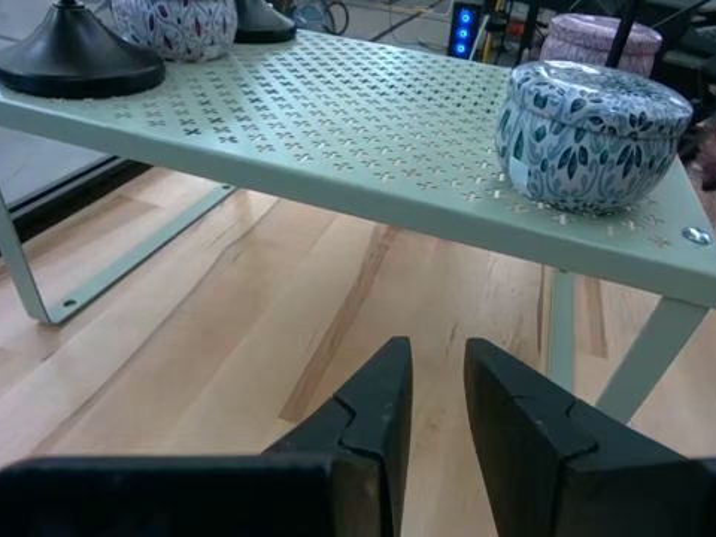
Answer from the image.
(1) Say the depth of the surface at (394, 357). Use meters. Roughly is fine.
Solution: 0.09 meters
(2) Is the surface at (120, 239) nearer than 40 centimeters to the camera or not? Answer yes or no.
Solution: Yes
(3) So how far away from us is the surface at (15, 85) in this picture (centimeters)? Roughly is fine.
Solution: 20 centimeters
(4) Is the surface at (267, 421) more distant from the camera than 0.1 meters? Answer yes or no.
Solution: Yes
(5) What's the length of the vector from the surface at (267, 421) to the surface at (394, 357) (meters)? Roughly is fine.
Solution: 0.15 meters
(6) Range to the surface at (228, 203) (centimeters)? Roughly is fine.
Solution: 38 centimeters
